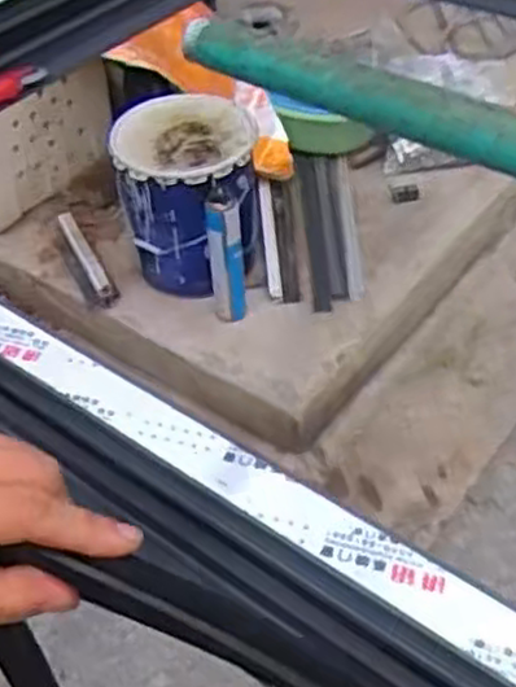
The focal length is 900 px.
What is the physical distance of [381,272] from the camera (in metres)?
2.060

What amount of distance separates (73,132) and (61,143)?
0.040 metres

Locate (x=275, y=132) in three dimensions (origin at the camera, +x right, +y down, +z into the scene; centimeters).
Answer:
(4.1, -49.3, 208.4)

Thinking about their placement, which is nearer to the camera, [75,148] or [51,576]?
[51,576]

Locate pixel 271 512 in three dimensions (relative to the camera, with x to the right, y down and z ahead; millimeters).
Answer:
(5, 67, 360)

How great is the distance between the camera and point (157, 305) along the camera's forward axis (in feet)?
6.503

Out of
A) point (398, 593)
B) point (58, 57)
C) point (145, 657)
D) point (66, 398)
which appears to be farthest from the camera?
point (145, 657)

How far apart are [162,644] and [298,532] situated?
4.242ft

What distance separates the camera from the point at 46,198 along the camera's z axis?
2.141 meters

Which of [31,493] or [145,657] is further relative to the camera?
[145,657]

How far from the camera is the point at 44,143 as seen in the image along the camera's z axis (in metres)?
2.075

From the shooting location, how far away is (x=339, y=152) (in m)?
2.214

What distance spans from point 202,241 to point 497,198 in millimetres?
735

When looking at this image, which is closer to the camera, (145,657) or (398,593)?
(398,593)

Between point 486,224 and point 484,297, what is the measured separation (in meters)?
0.174

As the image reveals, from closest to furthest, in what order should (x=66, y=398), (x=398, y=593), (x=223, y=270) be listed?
(x=398, y=593) < (x=66, y=398) < (x=223, y=270)

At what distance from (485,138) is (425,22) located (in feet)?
7.121

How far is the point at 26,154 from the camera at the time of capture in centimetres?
203.1

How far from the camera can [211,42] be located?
33.87 inches

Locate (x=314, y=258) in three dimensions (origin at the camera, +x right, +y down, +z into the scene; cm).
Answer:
(12.4, -18.8, 197.5)

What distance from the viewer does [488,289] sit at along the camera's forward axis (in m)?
2.130

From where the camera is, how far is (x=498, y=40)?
2532 mm

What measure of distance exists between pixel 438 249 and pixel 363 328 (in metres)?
0.321
